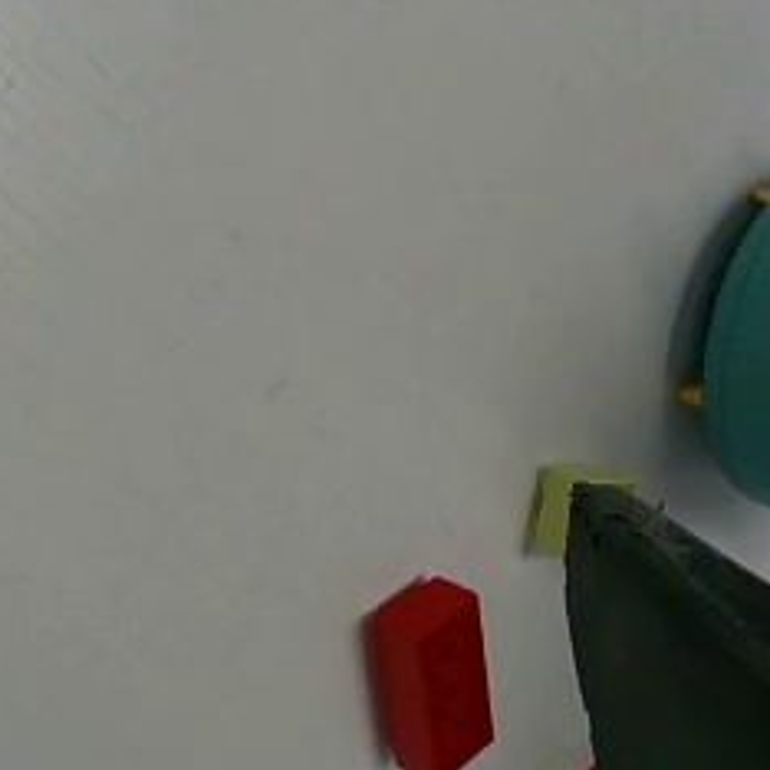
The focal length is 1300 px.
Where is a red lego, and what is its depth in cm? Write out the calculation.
Position in the image: (426, 663)
Opposite edges: (378, 689), (486, 676)
Span in the image = √((486 − 378)² + (689 − 676)²) = 109 px
True span ≈ 3.8 cm
Distance from the camera = focal length × true span / span in the image = 1300 × 3.8 / 109 = 45.3 cm
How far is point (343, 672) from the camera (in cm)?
42.6
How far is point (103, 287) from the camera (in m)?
0.330
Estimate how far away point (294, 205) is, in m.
0.367
